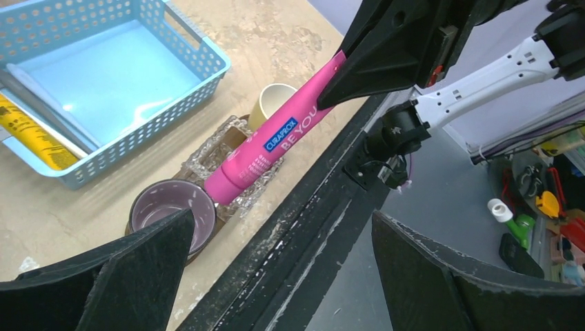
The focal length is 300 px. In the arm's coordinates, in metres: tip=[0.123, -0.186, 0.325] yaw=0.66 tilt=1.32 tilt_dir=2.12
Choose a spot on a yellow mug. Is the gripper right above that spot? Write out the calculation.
Yellow mug: pixel (276, 92)
Spot straight below the gripper: (192, 277)
Offset right in the picture ≈ 0.066 m
Offset up in the picture ≈ 0.251 m
Picture right, in the arm's axes = (cos(yaw), sin(yaw)) = (cos(0.66), sin(0.66)) = (0.790, 0.613)
Picture up, in the arm's axes = (-sin(yaw), cos(yaw)) = (-0.613, 0.790)
Move = offset right · picture right + offset up · picture up = 0.066 · (0.790, 0.613) + 0.251 · (-0.613, 0.790) = (-0.102, 0.239) m
New position = tip + move = (0.123, -0.186) + (-0.102, 0.239) = (0.021, 0.053) m
Length of the move = √((-0.102)² + 0.239²) = 0.260 m
Lined up (within 0.02 m)? 0.260 ≥ 0.02, so no
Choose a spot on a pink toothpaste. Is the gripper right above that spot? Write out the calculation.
Pink toothpaste: pixel (297, 116)
Spot straight below the gripper: (192, 277)
Offset right in the picture ≈ 0.023 m
Offset up in the picture ≈ 0.088 m
Picture right, in the arm's axes = (cos(yaw), sin(yaw)) = (cos(0.66), sin(0.66)) = (0.790, 0.613)
Picture up, in the arm's axes = (-sin(yaw), cos(yaw)) = (-0.613, 0.790)
Move = offset right · picture right + offset up · picture up = 0.023 · (0.790, 0.613) + 0.088 · (-0.613, 0.790) = (-0.036, 0.084) m
New position = tip + move = (0.123, -0.186) + (-0.036, 0.084) = (0.087, -0.102) m
Length of the move = √((-0.036)² + 0.084²) = 0.091 m
Lined up (within 0.02 m)? 0.091 ≥ 0.02, so no
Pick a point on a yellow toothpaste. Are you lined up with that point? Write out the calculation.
Yellow toothpaste: pixel (17, 123)
Spot straight below the gripper: (192, 277)
Offset right in the picture ≈ -0.237 m
Offset up in the picture ≈ 0.161 m
Picture right, in the arm's axes = (cos(yaw), sin(yaw)) = (cos(0.66), sin(0.66)) = (0.790, 0.613)
Picture up, in the arm's axes = (-sin(yaw), cos(yaw)) = (-0.613, 0.790)
Move = offset right · picture right + offset up · picture up = -0.237 · (0.790, 0.613) + 0.161 · (-0.613, 0.790) = (-0.286, -0.018) m
New position = tip + move = (0.123, -0.186) + (-0.286, -0.018) = (-0.163, -0.204) m
Length of the move = √((-0.286)² + (-0.018)²) = 0.287 m
Lined up (within 0.02 m)? 0.287 ≥ 0.02, so no
